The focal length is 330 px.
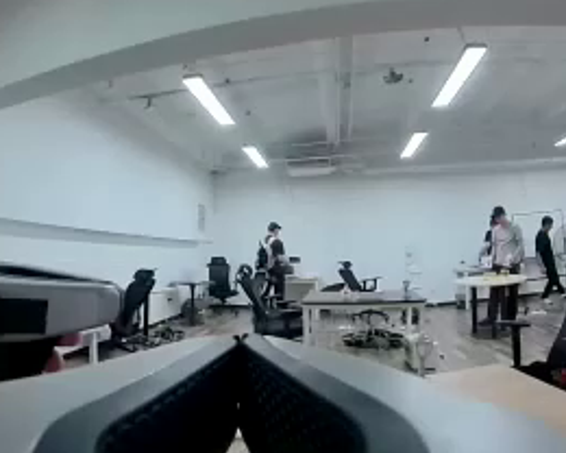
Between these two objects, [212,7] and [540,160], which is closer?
[212,7]

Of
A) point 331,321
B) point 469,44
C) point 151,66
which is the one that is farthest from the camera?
point 331,321

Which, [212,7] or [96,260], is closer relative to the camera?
[212,7]

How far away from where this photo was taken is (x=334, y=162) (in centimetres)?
663.4

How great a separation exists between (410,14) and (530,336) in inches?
182.56

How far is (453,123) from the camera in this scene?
239.51 inches

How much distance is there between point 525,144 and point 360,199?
148.39 inches

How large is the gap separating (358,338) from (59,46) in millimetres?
4605

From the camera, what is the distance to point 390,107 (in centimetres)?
542.1

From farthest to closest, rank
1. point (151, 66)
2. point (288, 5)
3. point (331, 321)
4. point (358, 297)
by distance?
point (331, 321), point (358, 297), point (151, 66), point (288, 5)

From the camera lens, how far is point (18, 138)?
234.4 cm

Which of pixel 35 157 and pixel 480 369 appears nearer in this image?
pixel 480 369

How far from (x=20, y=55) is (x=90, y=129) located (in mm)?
2125

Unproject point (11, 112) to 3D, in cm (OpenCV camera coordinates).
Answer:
(-240.5, -96.5, 223.1)

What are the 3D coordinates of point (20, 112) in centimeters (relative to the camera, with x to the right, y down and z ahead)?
(-239.4, -99.6, 233.1)

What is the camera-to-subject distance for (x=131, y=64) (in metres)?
1.424

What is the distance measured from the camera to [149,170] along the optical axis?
4774 mm

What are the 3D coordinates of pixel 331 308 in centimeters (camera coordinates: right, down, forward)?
(48.3, 80.2, 323.0)

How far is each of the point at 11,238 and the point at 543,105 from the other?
324.07 inches

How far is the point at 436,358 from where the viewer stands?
3.424m

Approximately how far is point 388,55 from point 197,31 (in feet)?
11.527

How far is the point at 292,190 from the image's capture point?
6.926 metres

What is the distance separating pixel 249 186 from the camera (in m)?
7.006
